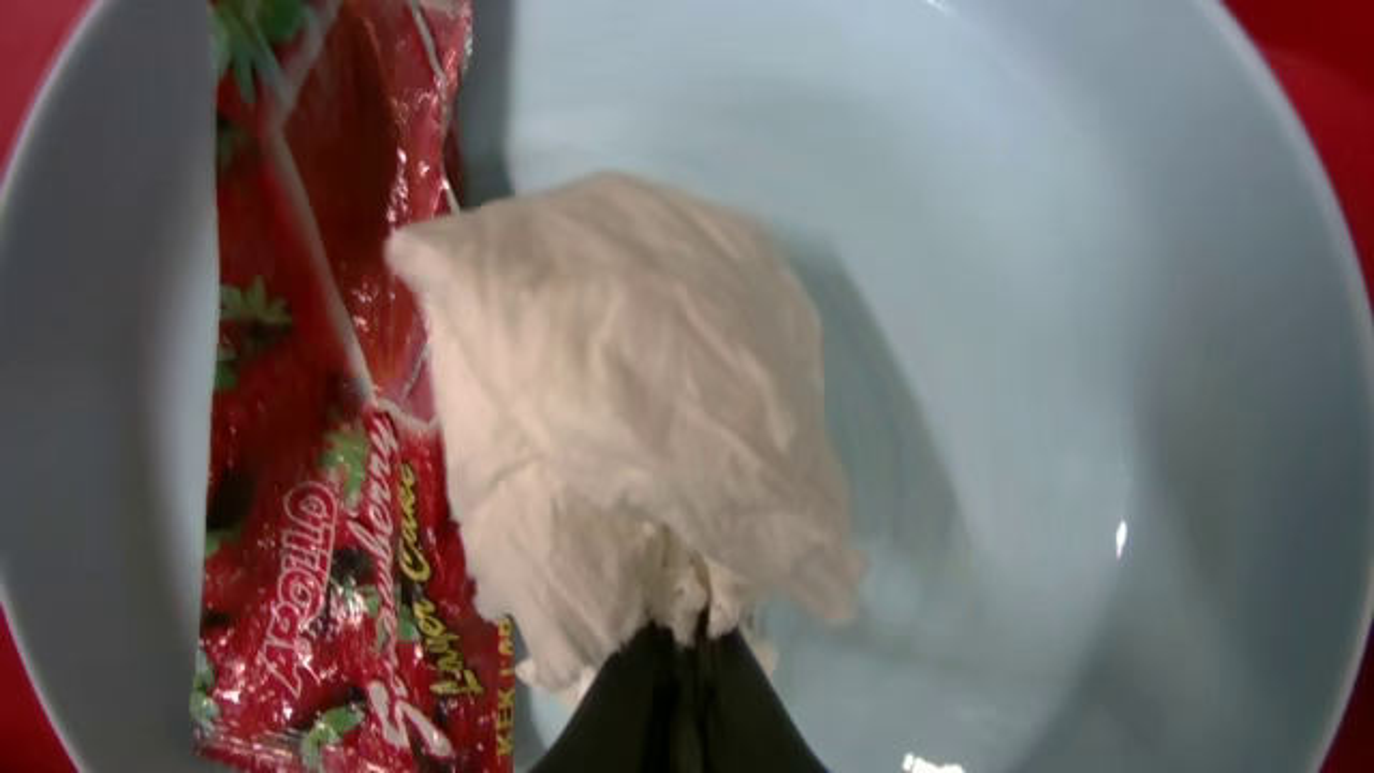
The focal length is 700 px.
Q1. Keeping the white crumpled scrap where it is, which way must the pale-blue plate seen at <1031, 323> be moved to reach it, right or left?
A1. left

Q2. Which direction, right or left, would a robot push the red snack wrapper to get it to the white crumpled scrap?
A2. right

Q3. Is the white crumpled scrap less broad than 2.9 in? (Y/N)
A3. Y

